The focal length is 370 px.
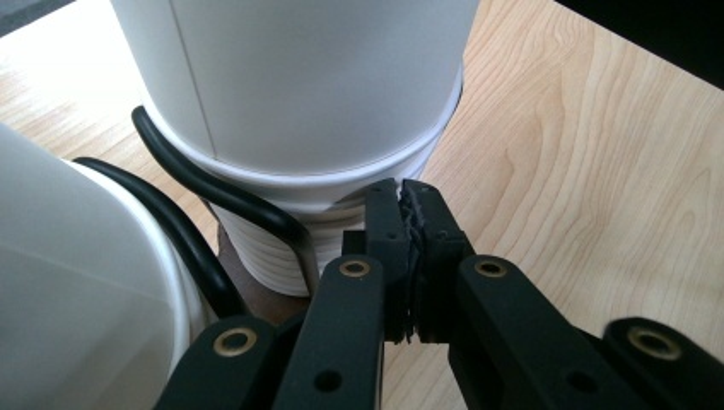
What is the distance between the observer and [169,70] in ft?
0.263

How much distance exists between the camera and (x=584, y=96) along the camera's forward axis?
0.309 m

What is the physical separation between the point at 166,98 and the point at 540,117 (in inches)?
11.10

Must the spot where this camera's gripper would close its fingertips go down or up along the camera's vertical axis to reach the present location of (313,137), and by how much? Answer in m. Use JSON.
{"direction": "up", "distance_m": 0.024}

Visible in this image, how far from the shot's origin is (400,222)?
84 mm

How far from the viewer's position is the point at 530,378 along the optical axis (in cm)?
4.8

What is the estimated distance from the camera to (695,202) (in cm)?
27.1

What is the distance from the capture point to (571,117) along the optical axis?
0.297 metres

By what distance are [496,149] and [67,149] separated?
294mm

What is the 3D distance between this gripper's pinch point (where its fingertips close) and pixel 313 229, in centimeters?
2.8

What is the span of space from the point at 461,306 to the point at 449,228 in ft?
0.057

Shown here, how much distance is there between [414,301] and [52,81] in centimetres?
31.2

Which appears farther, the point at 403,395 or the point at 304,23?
the point at 403,395

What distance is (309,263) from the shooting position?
130 mm

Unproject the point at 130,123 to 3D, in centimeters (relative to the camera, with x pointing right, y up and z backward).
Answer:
(-15.9, 5.6, -25.3)

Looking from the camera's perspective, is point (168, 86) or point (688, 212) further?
point (688, 212)

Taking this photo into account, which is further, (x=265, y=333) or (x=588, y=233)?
(x=588, y=233)

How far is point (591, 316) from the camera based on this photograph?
22.5cm

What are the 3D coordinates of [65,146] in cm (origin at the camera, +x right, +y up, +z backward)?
(-19.4, 3.9, -24.0)

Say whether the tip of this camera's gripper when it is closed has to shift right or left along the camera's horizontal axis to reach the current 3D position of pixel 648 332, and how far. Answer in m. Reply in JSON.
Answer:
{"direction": "right", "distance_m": 0.036}

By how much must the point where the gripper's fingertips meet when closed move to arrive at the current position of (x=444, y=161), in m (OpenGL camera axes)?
(0.049, 0.039, -0.152)

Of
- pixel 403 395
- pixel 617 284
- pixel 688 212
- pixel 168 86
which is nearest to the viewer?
pixel 168 86

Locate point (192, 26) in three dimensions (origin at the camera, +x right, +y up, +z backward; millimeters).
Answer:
(-32, 33, -68)

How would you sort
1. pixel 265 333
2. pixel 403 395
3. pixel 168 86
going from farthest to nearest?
pixel 403 395, pixel 168 86, pixel 265 333

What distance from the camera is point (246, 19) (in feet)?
0.216
